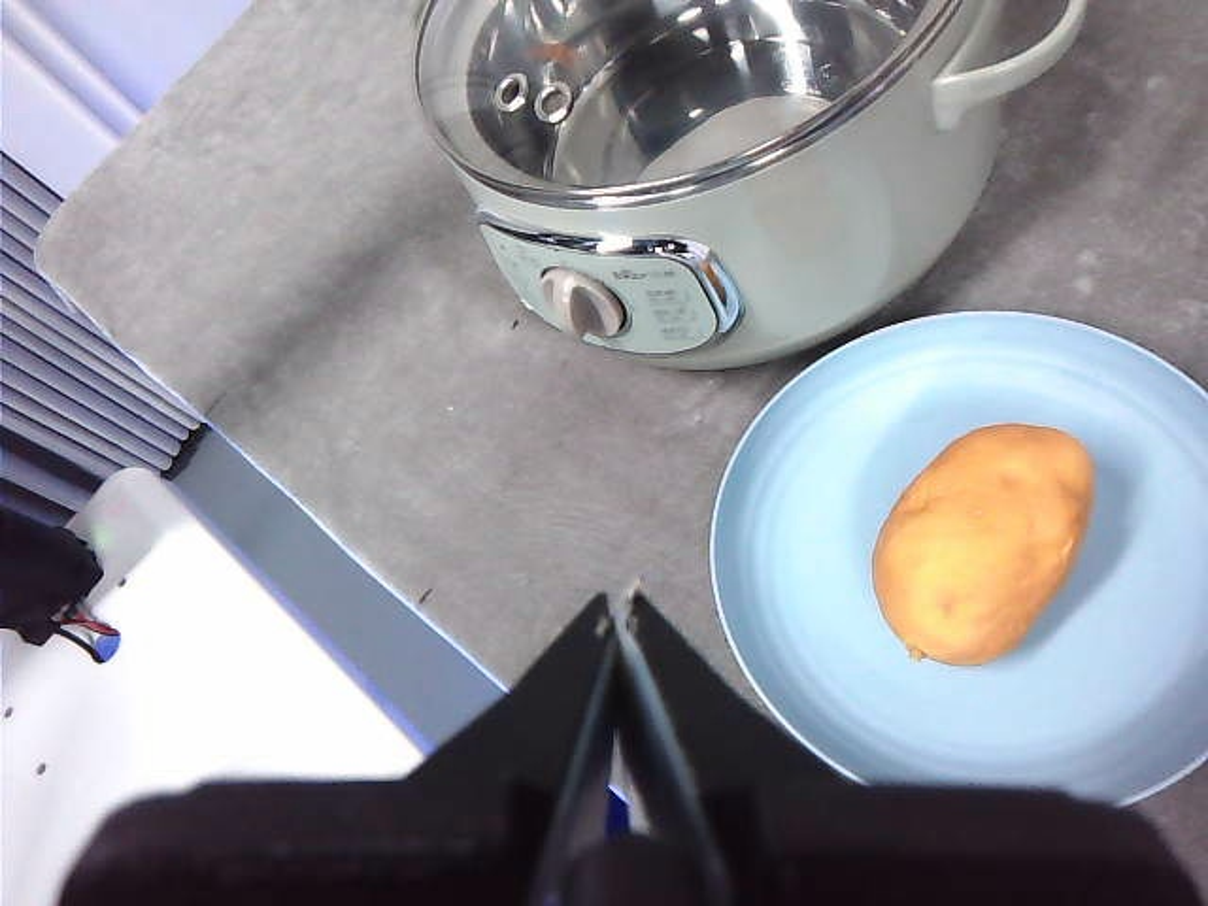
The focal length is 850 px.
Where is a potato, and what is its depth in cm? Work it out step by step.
Position in the image: (978, 542)
Opposite edges: (907, 644), (1059, 431)
Apparent span = √((1059 − 907)² + (644 − 431)²) = 262 px
Actual span ≈ 9.2 cm
Depth = focal length × actual span ÷ apparent span = 850 × 9.2 ÷ 262 = 29.8 cm
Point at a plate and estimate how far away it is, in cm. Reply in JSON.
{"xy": [1091, 712], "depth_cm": 30.2}
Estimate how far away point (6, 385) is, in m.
1.385
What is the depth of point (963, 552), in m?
0.286
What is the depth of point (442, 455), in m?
0.462
